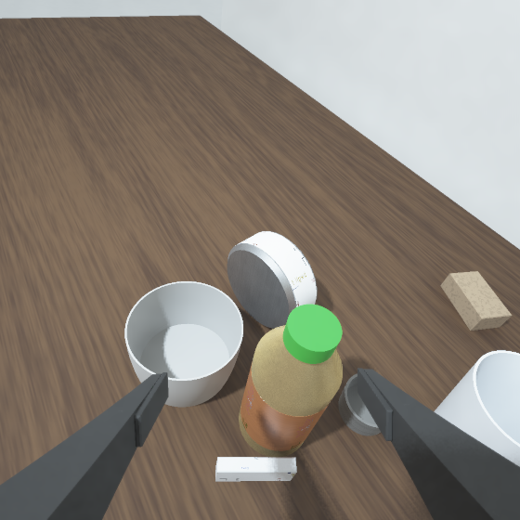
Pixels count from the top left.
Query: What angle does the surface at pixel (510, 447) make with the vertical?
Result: 4 degrees
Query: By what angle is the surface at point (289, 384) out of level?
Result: 61 degrees
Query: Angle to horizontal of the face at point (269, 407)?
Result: 90 degrees
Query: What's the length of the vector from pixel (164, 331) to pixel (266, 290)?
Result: 3.9 inches
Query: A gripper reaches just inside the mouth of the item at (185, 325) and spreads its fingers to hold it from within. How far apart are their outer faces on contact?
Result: 3.3 inches
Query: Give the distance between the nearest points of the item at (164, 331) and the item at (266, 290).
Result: 1.2 inches
